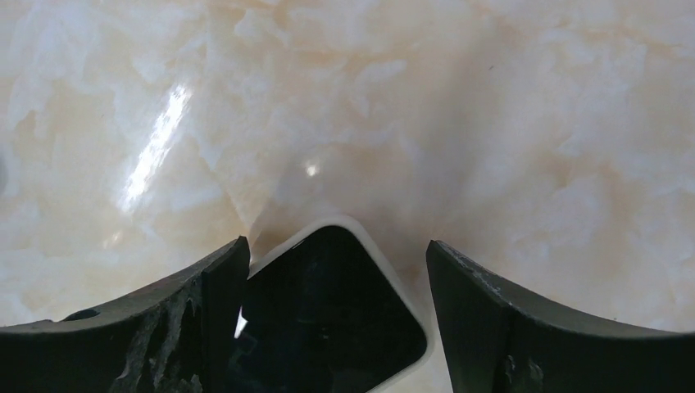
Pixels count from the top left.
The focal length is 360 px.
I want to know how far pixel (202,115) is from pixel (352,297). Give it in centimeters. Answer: 9.8 centimeters.
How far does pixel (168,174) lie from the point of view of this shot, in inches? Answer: 6.1 inches.
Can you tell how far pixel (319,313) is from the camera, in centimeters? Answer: 14.6 centimeters.
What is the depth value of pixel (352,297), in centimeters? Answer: 14.5 centimeters.
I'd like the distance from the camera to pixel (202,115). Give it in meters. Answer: 0.149 meters.
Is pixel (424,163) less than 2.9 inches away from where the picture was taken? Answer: No.
